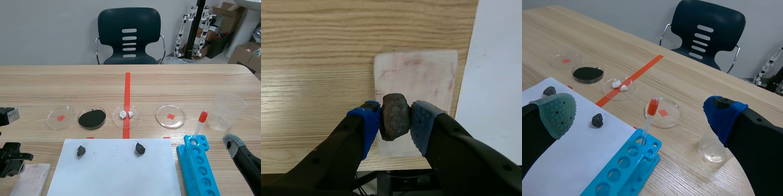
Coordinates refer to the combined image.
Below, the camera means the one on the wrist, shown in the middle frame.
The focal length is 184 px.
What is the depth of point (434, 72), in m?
0.14
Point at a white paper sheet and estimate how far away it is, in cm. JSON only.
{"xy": [498, 61], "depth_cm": 14.7}
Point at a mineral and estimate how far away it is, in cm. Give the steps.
Pixel: (395, 113)
Edge pixels: (394, 139), (396, 93)
Size in the image = √((396 − 394)² + (139 − 93)²) = 46 px
Real size ≈ 3.3 cm
Distance from the camera = focal length × real size / size in the image = 184 × 3.3 / 46 = 13.2 cm
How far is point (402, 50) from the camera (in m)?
0.14
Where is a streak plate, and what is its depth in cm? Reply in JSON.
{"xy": [419, 77], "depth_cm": 13.9}
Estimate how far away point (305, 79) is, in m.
0.15
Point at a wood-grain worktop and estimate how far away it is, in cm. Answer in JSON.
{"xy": [293, 51], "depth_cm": 13.9}
